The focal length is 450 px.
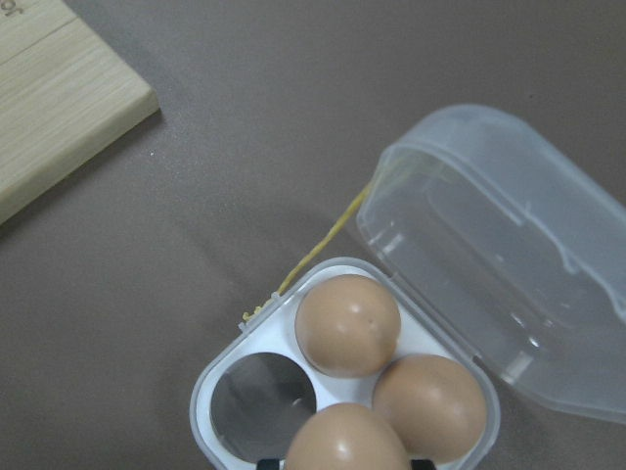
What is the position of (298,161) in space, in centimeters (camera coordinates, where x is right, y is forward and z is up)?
(-0.8, 25.4, 4.3)

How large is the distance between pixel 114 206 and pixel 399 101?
17.3cm

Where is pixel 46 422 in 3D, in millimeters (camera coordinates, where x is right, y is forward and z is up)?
(-118, 199, -81)

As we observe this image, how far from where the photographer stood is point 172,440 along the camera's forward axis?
0.20 metres

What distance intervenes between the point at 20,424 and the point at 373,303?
0.16m

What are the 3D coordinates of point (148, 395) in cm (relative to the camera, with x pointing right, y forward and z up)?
(-7.5, 20.7, -7.2)

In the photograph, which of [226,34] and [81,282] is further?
[226,34]

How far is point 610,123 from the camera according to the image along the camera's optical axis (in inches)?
11.29

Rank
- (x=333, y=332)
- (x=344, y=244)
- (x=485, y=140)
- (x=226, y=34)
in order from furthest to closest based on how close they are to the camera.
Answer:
(x=226, y=34)
(x=344, y=244)
(x=333, y=332)
(x=485, y=140)

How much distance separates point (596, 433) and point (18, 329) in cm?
28.2

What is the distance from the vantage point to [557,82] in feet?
0.96

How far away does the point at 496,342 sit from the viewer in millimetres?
190

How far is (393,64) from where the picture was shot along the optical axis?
283 mm

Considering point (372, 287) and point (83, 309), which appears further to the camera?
point (83, 309)

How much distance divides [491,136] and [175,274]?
16.7 centimetres

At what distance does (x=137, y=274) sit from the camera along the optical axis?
225mm

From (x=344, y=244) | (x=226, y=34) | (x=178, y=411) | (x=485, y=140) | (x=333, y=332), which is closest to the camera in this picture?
(x=485, y=140)

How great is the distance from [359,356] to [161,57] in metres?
0.21

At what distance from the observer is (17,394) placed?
20.2 cm

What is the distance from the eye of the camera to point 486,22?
0.30 metres

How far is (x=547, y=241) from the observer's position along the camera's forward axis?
0.10 meters

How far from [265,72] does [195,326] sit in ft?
0.50

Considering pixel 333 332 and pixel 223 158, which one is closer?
pixel 333 332
